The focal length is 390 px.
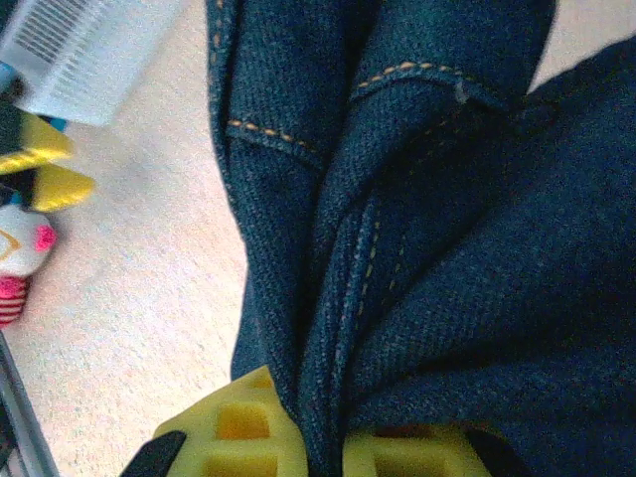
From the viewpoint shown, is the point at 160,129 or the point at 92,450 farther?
the point at 160,129

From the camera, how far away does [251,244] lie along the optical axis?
6.6 centimetres

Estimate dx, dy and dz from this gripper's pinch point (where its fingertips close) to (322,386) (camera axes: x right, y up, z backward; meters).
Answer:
(-0.001, 0.013, 0.033)

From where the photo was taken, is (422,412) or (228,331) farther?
(228,331)

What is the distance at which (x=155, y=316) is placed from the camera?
0.441 meters

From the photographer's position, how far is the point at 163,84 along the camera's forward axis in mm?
544

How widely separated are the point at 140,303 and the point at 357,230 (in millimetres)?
458

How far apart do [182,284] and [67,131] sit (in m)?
0.441

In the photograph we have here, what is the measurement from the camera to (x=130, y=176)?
0.533 m

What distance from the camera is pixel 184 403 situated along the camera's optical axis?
39.0 centimetres

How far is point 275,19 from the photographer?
0.218 feet

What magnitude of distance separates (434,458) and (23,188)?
50.0 centimetres

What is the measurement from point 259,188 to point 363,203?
0.018 meters

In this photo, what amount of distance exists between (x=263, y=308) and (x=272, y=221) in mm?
15

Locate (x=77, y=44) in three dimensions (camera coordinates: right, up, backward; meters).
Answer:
(-0.297, 0.243, -0.471)

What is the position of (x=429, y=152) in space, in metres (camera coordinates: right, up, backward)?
(0.020, 0.017, -0.072)

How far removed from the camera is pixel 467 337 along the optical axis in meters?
0.061

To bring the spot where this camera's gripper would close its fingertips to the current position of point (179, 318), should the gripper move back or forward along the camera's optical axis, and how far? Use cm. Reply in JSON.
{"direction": "forward", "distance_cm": 32.8}

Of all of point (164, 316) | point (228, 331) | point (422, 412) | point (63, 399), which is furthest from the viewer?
point (63, 399)

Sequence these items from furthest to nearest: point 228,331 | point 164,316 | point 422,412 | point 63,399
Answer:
point 63,399 > point 164,316 > point 228,331 > point 422,412

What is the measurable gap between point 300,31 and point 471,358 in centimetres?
6.3

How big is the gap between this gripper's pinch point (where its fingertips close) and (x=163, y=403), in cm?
37.7

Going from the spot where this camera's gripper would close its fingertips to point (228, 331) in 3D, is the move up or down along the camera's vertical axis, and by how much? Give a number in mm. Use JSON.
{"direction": "down", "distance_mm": 53}

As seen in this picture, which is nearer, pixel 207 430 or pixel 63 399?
pixel 207 430

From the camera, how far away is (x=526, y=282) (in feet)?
0.206

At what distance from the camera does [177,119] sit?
50.7 cm

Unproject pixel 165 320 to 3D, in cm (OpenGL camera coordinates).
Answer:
(-17.2, -8.7, -43.2)
